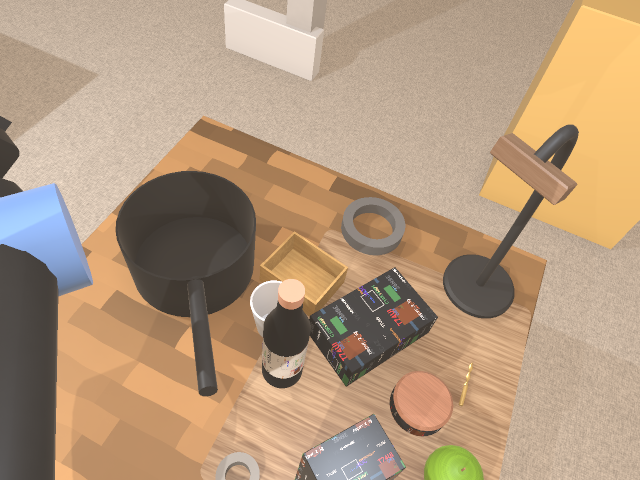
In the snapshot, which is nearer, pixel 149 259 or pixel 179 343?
pixel 179 343

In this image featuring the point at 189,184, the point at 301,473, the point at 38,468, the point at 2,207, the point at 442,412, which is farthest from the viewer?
the point at 189,184

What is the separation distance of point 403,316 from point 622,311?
1.389m

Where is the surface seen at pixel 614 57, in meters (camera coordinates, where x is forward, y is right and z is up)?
(1.473, 0.823, 0.510)

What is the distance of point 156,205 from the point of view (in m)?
0.852

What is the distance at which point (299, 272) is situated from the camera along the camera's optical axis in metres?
0.871

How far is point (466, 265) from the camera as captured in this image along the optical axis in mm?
896

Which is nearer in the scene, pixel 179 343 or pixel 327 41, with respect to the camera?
pixel 179 343

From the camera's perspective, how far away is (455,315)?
2.816 ft

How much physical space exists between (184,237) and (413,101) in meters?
1.710

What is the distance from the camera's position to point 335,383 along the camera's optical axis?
77.1 centimetres

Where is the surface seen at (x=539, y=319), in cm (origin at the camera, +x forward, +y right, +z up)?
(176.4, 73.4, -26.6)

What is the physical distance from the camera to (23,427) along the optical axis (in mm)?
307

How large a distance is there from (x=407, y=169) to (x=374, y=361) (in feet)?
4.747

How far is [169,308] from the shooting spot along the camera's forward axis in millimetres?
790

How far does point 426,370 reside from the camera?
0.798 meters

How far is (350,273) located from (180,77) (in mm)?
1716
